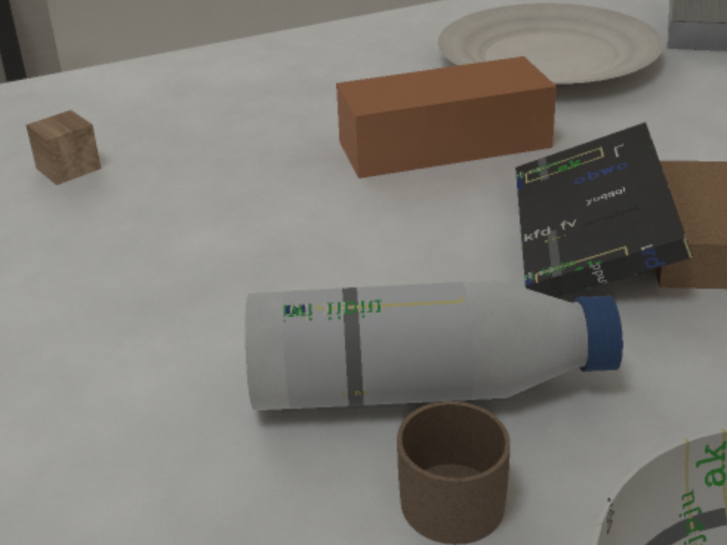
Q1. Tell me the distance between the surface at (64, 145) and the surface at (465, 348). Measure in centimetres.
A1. Approx. 30.5 centimeters.

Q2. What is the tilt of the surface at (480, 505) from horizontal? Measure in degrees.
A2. Approx. 89°.

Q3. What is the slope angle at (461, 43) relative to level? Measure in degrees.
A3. Approx. 17°.

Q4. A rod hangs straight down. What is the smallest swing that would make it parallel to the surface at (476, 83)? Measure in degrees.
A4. Approx. 90°.

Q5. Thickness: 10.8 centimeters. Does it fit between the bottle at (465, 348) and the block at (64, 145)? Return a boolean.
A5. True

